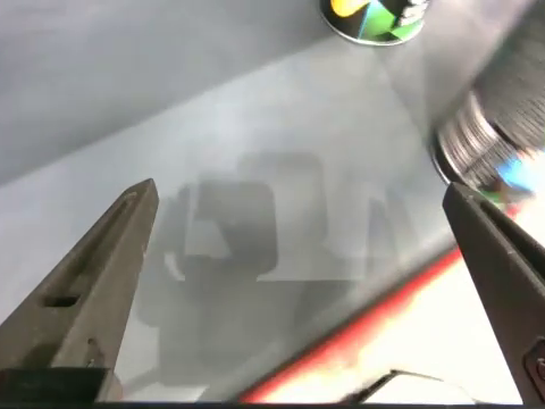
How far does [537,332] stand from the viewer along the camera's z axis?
0.08 metres

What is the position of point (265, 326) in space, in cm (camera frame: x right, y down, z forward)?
(-0.3, 5.3, 16.1)

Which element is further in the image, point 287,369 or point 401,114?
point 401,114

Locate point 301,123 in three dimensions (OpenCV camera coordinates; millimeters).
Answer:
(16, -46, 210)

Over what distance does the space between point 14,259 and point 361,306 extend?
0.532 feet

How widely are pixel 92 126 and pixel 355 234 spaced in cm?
15.4

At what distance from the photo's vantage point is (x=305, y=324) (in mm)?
162

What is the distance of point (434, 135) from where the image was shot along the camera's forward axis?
209 mm

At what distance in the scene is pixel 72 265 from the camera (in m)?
0.08

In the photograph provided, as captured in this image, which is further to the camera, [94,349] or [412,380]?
[412,380]

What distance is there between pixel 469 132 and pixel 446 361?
0.349 ft

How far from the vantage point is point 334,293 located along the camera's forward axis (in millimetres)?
168

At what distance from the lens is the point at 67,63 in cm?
22.4

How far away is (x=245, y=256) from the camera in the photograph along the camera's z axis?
6.93 inches

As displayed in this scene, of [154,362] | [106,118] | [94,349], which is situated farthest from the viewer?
[106,118]

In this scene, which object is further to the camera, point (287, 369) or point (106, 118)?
point (106, 118)

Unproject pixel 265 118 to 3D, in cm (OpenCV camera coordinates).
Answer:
(-0.4, -4.8, 21.1)

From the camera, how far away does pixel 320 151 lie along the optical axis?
20.2 centimetres

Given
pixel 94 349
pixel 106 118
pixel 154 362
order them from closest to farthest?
pixel 94 349
pixel 154 362
pixel 106 118

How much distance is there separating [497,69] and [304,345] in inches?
5.57

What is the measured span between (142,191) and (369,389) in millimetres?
125

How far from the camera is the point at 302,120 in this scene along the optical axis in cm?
21.1
